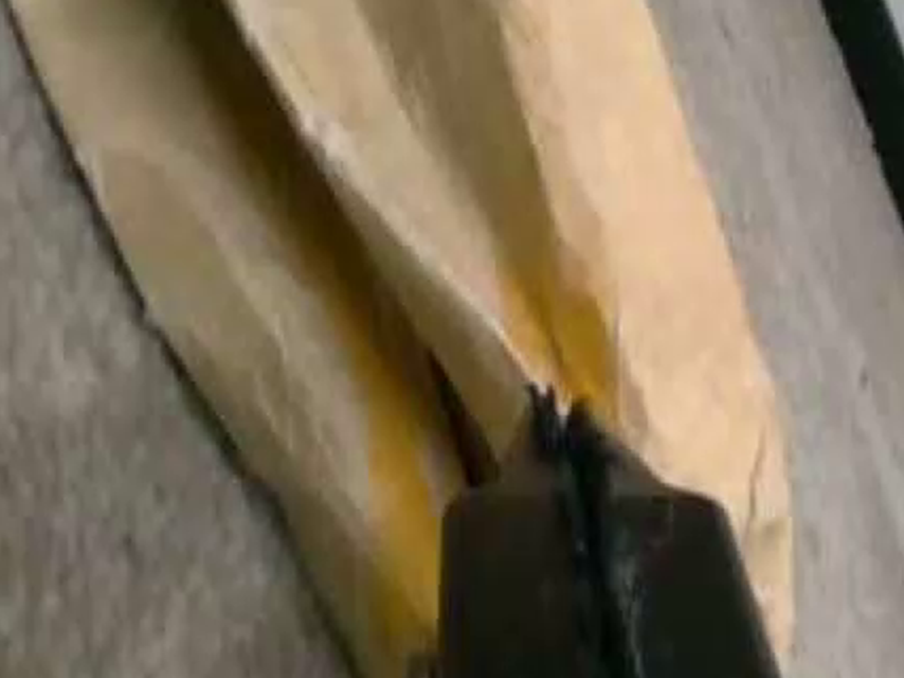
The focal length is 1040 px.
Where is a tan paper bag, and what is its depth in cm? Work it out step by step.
Location: (445, 172)
Edge pixels: (123, 246), (671, 83)
Span in the image = √((671 - 123)² + (246 - 83)²) = 572 px
Physical span ≈ 9.4 cm
Depth = focal length · physical span / span in the image = 1040 · 9.4 / 572 = 17.1 cm
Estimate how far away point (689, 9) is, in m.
0.500
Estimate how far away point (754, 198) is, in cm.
49.2
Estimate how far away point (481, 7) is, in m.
0.163
